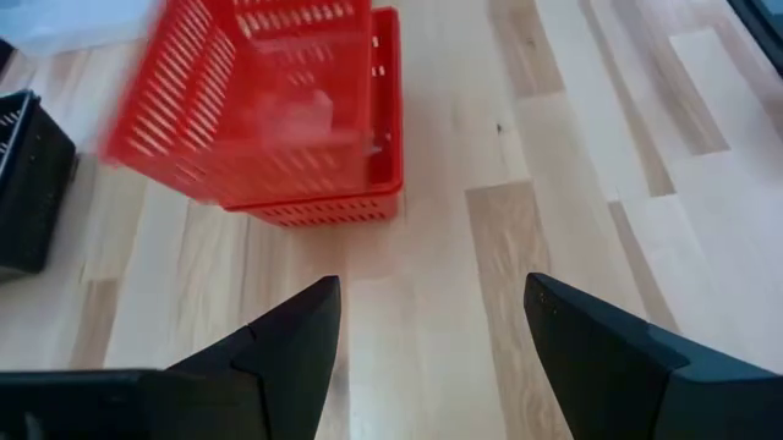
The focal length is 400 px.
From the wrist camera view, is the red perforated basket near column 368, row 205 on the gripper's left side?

Yes.

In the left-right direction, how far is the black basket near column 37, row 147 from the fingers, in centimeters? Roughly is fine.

30 centimeters left or so.

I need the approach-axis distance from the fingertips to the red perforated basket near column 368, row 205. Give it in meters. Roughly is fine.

0.14 meters more.

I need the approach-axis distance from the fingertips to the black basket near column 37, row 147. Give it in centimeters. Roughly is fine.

22 centimeters along the approach axis.

